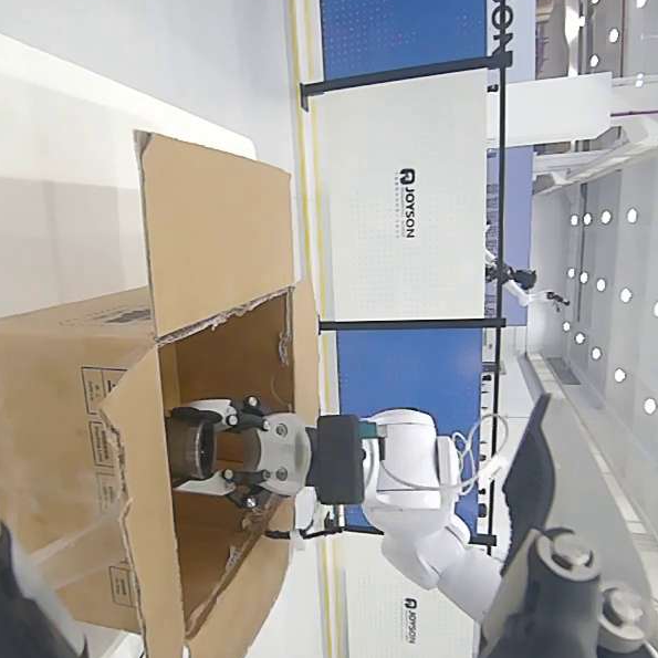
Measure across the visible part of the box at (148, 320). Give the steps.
Real span ~ 35.2 cm
Edges: (88, 622), (184, 144)
Span in the image = sqrt((184 - 88)**2 + (622 - 144)**2) = 488 px
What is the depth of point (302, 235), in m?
3.265
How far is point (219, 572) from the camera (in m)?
0.465
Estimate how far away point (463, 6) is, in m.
2.762
